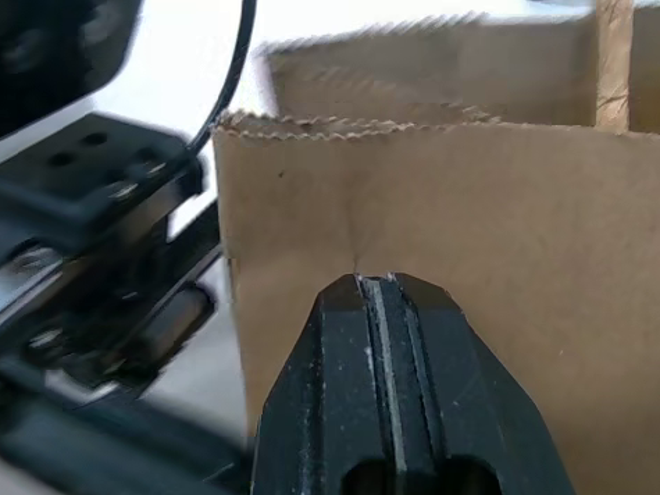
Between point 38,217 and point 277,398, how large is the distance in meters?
0.069

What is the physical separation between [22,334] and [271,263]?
50 mm

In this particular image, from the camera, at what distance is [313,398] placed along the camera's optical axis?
0.214 feet

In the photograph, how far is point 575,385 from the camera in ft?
0.321

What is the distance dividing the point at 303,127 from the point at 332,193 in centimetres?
1.4

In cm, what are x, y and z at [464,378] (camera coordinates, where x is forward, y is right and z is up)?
(6.6, 1.6, -1.6)

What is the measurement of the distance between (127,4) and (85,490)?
0.305ft

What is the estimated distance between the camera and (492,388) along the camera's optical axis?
0.066 meters

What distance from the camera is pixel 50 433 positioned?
0.101m

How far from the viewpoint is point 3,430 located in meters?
0.099

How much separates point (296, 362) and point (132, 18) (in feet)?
0.273

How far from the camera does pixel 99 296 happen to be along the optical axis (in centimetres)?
12.0

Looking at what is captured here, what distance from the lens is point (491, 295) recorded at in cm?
10.0

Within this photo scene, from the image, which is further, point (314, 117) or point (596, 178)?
point (314, 117)

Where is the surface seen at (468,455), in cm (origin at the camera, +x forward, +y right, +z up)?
(5.7, 1.4, -2.2)

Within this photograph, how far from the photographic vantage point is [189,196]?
13.4 cm

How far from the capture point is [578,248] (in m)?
0.096

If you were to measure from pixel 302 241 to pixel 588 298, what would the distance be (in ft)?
0.174

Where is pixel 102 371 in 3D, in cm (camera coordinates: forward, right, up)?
(11.5, -4.8, -2.6)
